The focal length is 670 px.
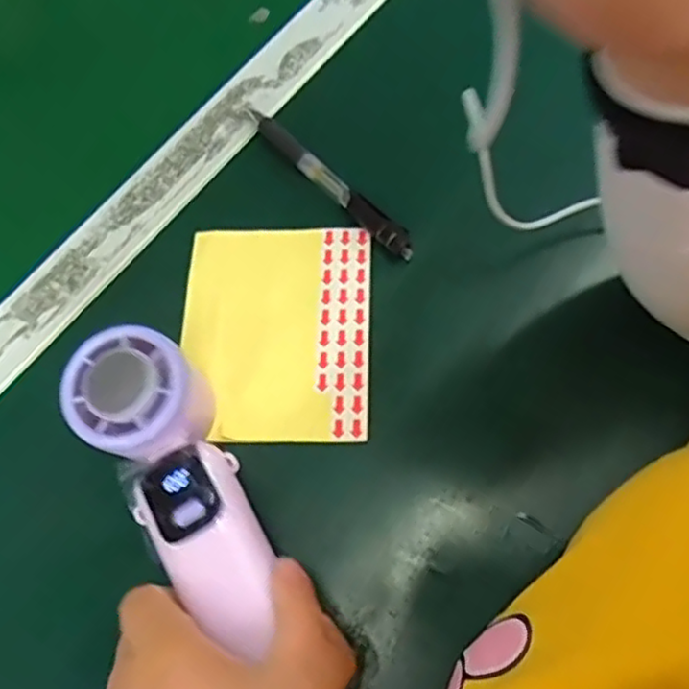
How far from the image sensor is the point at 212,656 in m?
0.245

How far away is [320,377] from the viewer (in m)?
0.346

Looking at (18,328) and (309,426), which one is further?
(18,328)

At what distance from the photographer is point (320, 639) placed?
26.4 centimetres

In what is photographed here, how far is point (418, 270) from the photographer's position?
1.427 feet

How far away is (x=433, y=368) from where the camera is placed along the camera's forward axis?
1.526ft

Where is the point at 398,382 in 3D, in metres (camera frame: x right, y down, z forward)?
(0.038, 0.027, 0.474)

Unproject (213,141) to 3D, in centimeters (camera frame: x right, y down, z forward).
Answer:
(-7.9, -12.3, 40.8)

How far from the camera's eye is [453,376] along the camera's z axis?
0.463 meters

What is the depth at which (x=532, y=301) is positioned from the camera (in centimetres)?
42.2

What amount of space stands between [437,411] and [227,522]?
222 mm

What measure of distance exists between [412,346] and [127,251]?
0.196m

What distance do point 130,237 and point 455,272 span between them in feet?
0.652

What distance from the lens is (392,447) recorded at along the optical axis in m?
0.482

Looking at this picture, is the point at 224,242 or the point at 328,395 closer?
the point at 328,395

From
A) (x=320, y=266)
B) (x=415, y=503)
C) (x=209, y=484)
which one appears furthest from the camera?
(x=415, y=503)

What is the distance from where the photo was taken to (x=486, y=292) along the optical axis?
0.433 metres

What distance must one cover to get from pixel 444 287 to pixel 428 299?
15 mm

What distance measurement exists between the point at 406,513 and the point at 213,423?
0.194m

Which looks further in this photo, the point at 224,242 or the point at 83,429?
the point at 224,242

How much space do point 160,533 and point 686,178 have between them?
23.7cm

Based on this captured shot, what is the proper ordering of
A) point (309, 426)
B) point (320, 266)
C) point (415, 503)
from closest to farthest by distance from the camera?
point (309, 426)
point (320, 266)
point (415, 503)

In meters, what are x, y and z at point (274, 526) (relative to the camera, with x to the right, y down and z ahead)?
(-0.048, 0.126, 0.466)
